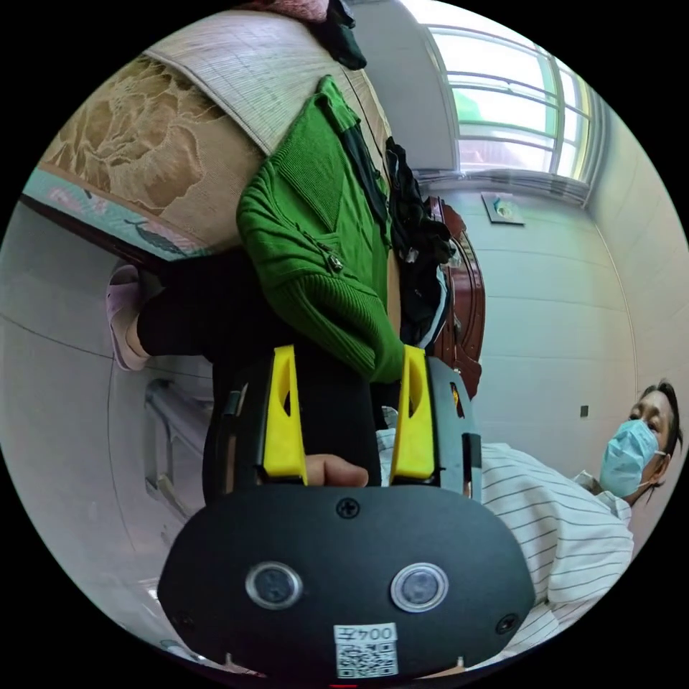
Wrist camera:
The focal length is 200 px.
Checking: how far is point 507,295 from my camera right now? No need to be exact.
approx. 217 cm

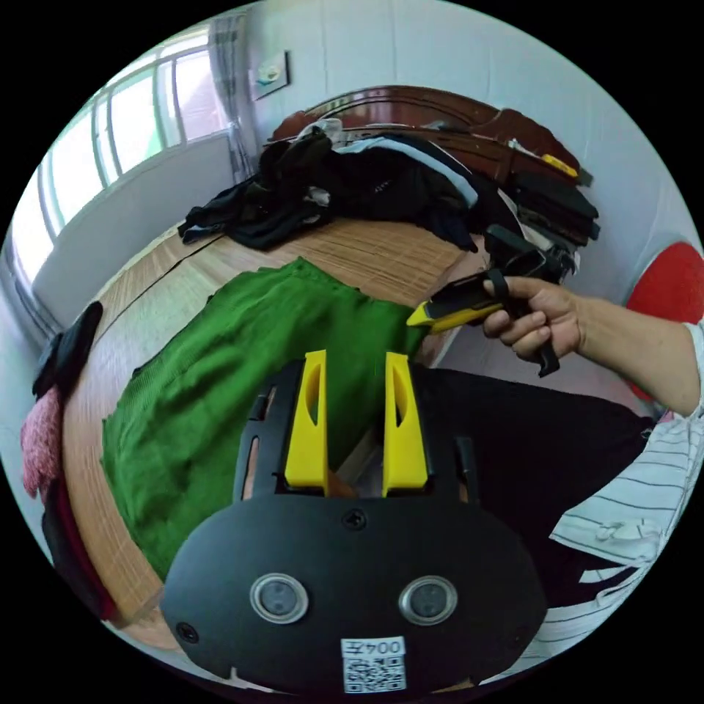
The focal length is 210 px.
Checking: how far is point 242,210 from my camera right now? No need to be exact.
approx. 65 cm

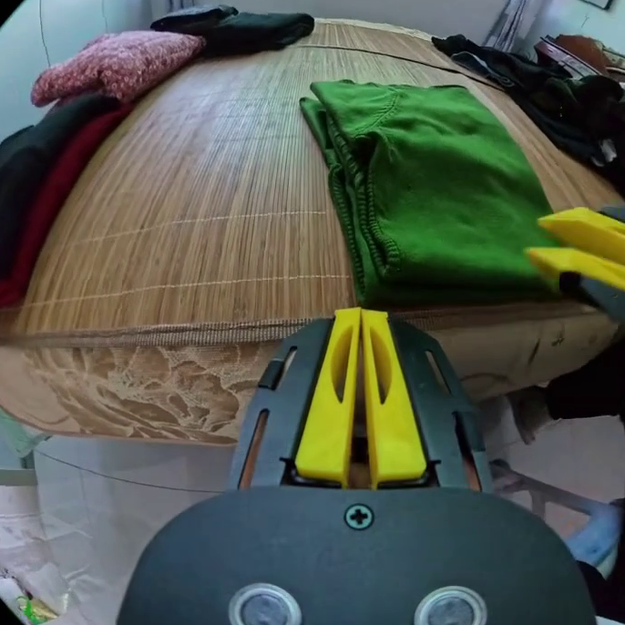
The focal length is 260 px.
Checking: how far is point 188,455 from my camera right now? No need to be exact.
approx. 90 cm

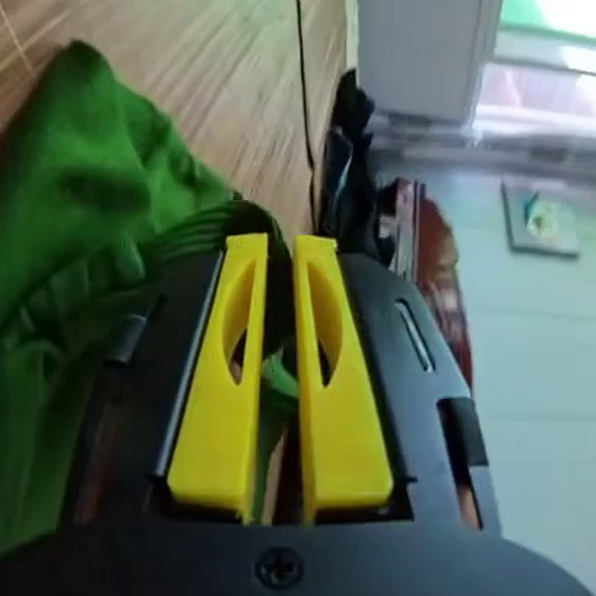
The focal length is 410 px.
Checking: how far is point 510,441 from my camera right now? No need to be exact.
approx. 241 cm

